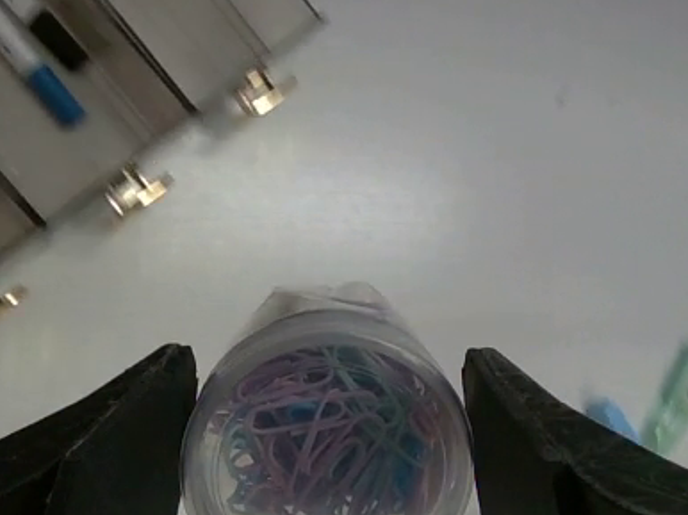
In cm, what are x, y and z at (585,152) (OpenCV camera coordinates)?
(16.1, -7.0, 46.5)

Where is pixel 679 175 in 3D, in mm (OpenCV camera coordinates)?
(242, -59, 498)

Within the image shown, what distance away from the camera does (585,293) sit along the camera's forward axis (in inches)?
17.88

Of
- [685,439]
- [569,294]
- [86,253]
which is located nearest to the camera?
[86,253]

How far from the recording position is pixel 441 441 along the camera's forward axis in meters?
0.137

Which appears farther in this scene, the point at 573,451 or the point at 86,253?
the point at 86,253

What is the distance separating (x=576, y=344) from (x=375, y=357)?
1.128ft

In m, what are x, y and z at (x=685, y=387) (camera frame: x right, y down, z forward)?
(0.235, 0.090, 0.471)

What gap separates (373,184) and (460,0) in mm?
135

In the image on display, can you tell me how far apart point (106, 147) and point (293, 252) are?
0.353 feet

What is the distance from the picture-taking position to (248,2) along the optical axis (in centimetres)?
38.2

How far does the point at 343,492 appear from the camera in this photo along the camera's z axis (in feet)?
0.447

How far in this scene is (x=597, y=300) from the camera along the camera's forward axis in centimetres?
45.8

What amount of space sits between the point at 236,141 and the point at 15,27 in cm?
11.4

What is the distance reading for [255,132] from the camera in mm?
376

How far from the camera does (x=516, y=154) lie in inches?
17.43

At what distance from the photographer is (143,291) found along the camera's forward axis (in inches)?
13.58

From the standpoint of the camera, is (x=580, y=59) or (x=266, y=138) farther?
(x=580, y=59)

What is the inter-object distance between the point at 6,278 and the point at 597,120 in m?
0.375

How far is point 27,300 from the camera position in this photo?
0.324m

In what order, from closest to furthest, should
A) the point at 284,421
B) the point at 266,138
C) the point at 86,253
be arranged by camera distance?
the point at 284,421 < the point at 86,253 < the point at 266,138

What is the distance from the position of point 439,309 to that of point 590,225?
0.428 feet
